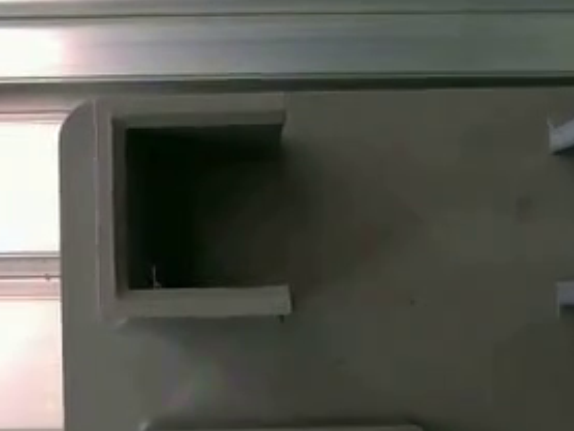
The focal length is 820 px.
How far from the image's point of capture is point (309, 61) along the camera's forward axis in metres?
0.19

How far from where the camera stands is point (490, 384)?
17.9 cm

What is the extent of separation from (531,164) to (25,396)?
124 mm

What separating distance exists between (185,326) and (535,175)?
0.274ft

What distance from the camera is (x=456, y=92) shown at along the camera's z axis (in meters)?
0.18

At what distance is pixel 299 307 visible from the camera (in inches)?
7.01

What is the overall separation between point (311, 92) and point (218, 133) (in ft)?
0.13

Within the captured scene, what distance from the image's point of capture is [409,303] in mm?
180

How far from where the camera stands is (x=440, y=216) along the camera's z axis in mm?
182

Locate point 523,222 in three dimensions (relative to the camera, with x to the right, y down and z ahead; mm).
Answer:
(51, 2, 183)

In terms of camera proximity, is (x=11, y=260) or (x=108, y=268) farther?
(x=11, y=260)

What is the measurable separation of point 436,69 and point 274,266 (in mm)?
59

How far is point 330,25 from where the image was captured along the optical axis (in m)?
0.19

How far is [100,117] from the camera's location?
14.2 cm

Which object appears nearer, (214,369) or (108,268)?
(108,268)

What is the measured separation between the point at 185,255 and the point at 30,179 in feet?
0.13

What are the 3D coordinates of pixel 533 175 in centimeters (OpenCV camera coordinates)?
(5.4, -0.9, 18.4)

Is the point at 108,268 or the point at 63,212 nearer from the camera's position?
the point at 108,268

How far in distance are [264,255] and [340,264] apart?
1.7 cm

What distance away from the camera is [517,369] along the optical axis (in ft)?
0.59

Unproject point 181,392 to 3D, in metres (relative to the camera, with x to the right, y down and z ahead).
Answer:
(-0.023, 0.038, 0.175)
